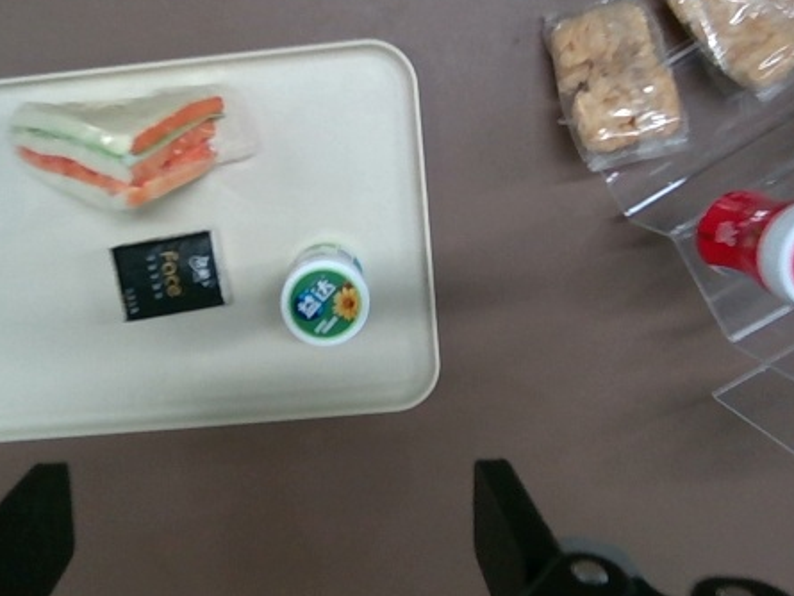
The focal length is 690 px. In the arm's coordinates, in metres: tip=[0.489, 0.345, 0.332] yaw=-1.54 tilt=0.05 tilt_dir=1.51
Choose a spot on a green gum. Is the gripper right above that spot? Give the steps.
Green gum: pixel (322, 295)
Going straight down, the gripper lands at: (332, 265)
Gap right in the image ≈ -0.007 m
Gap up in the image ≈ -0.019 m
Image right, in the arm's axes = (cos(yaw), sin(yaw)) = (cos(-1.54), sin(-1.54)) = (0.031, -1.000)
Image up, in the arm's axes = (-sin(yaw), cos(yaw)) = (1.000, 0.031)
Move = gap right * image right + gap up * image up = -0.007 * (0.031, -1.000) + (-0.019) * (1.000, 0.031) = (-0.019, 0.006) m
New position = tip + move = (0.489, 0.345) + (-0.019, 0.006) = (0.470, 0.351) m
Length of the move = sqrt((-0.019)^2 + 0.006^2) = 0.01992 m
Lined up (within 0.02 m)? 0.01992 < 0.02, so yes
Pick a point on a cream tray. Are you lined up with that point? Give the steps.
Cream tray: pixel (13, 336)
Going straight down, the gripper lands at: (332, 265)
Gap right in the image ≈ -0.243 m
Gap up in the image ≈ -0.065 m
Image right, in the arm's axes = (cos(yaw), sin(yaw)) = (cos(-1.54), sin(-1.54)) = (0.031, -1.000)
Image up, in the arm's axes = (-sin(yaw), cos(yaw)) = (1.000, 0.031)
Move = gap right * image right + gap up * image up = -0.243 * (0.031, -1.000) + (-0.065) * (1.000, 0.031) = (-0.073, 0.241) m
New position = tip + move = (0.489, 0.345) + (-0.073, 0.241) = (0.416, 0.586) m
Length of the move = sqrt((-0.073)^2 + 0.241^2) = 0.252 m
Lined up (within 0.02 m)? 0.252 >= 0.02, so no
